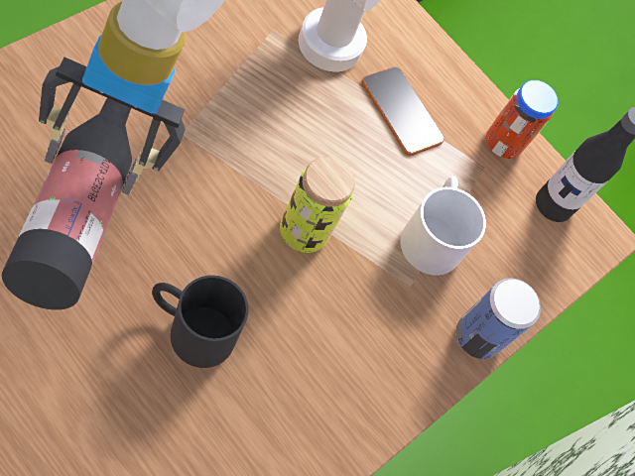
Query: How far are the surface at (x=525, y=314) and the can seen at (x=498, y=318) from each other?
Result: Approximately 0.034 metres.
Query: Compare the jar seen at (x=521, y=119) with the can seen at (x=498, y=318): which one is closer to the camera?
Result: That would be the can.
Query: Hey, which is nearer the camera, the surface at (x=632, y=155) or the bottle seen at (x=585, y=171)?
Result: The bottle seen at (x=585, y=171) is closest.
Query: Estimate the real-world distance between the mug seen at (x=205, y=316) and the bottle seen at (x=585, y=171).
Result: 0.534 metres or so.
Query: Length of the straight line joining the surface at (x=290, y=225) and the jar seen at (x=521, y=119)?
Result: My estimate is 0.364 metres.
Query: Give me the range from the camera to the surface at (x=362, y=8).
Result: About 1.236 metres from the camera.
Query: I need to know: is the mug seen at (x=205, y=316) over 0.6 metres from the camera? Answer yes or no.
Result: Yes.
Query: Depth estimate for the surface at (x=403, y=245), please.
Result: The surface at (x=403, y=245) sits about 1.245 metres away.
